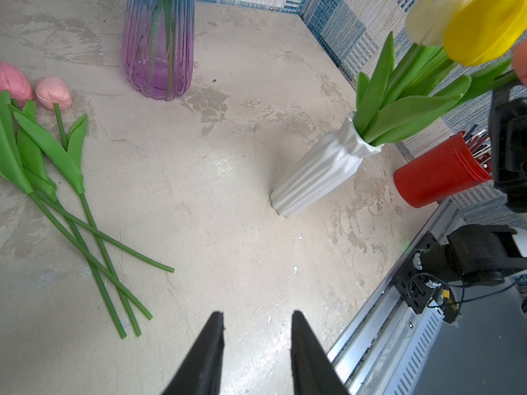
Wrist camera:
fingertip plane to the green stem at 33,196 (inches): 6
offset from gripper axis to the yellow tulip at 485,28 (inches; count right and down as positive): [5, -4]
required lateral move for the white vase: right
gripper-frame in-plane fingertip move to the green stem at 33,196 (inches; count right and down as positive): [-10, 1]
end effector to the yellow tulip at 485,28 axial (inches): 3
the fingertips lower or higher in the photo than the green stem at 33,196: lower
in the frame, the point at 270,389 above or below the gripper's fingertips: below
